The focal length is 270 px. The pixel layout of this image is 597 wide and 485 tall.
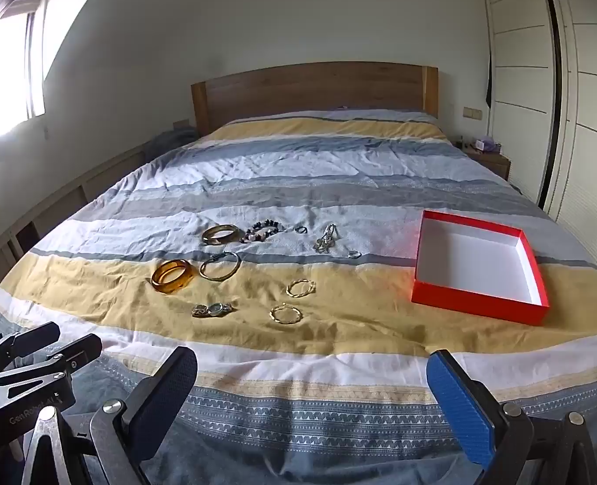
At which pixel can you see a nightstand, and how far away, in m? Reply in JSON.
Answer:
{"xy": [488, 158], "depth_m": 1.468}

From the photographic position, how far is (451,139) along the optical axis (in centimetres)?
178.7

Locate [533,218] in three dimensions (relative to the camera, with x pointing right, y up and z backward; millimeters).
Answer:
(594, 84, -494)

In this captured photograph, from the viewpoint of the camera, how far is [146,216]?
2.272 ft

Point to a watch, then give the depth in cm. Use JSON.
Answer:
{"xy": [213, 310], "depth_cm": 34.9}

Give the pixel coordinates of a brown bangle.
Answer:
[220,234]

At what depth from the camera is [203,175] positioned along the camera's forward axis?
37.64 inches

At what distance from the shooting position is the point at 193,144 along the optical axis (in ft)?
5.255

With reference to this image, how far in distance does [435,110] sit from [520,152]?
68.7 cm

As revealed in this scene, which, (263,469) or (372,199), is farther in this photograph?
(372,199)

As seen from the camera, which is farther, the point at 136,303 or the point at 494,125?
the point at 494,125

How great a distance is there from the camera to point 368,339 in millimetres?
288

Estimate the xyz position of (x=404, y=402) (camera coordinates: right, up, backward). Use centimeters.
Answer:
(9.6, -14.3, -20.1)

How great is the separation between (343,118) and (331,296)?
147.2 cm

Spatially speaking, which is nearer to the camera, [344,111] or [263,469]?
[263,469]

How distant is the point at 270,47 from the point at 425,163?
1.549m

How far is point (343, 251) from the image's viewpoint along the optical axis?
1.461 ft

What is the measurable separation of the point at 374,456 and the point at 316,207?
1.643ft

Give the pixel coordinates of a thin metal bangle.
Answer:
(220,266)

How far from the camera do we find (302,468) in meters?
0.171

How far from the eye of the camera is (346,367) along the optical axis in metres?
0.256

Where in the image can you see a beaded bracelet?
[263, 231]

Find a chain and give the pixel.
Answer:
(327, 239)
